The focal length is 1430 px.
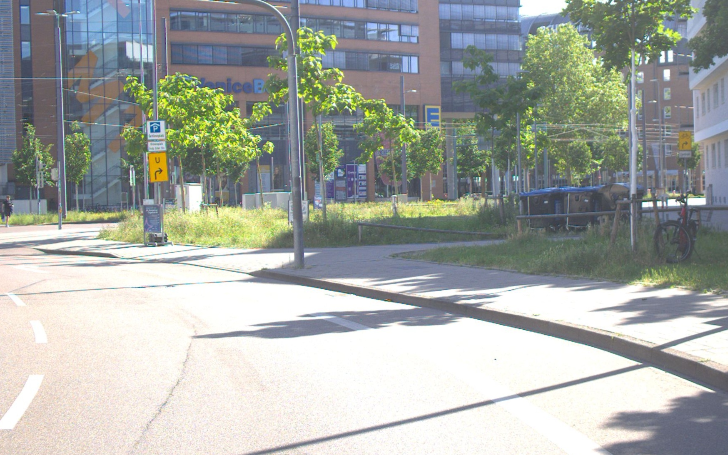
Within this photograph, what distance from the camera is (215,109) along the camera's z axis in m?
56.3

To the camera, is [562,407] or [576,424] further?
[562,407]

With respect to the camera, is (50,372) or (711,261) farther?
(711,261)

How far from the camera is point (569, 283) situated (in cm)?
2050

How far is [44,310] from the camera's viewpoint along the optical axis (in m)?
19.7

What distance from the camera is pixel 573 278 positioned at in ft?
70.5

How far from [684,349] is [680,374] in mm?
674

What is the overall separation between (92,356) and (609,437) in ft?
21.0

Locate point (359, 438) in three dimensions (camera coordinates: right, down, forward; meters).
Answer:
(-0.03, 1.32, 8.99)

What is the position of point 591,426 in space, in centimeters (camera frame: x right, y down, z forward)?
(150, 130, 938)

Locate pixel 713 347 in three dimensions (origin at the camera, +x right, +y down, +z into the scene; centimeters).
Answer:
(300, 103, 1226)

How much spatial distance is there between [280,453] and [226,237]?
34.8 metres

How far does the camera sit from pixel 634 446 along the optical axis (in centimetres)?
861

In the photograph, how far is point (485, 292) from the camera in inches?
795

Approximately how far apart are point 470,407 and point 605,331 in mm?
4163

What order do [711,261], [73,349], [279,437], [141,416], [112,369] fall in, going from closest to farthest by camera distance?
[279,437]
[141,416]
[112,369]
[73,349]
[711,261]

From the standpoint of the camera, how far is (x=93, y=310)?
19446 mm

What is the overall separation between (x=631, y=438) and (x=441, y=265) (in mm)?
17364

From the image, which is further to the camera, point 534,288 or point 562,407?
point 534,288

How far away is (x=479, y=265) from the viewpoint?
1015 inches

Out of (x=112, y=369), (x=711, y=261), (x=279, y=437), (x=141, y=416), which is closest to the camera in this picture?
(x=279, y=437)

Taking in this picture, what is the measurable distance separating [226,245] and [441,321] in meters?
23.3

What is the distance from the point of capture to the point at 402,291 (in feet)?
70.7
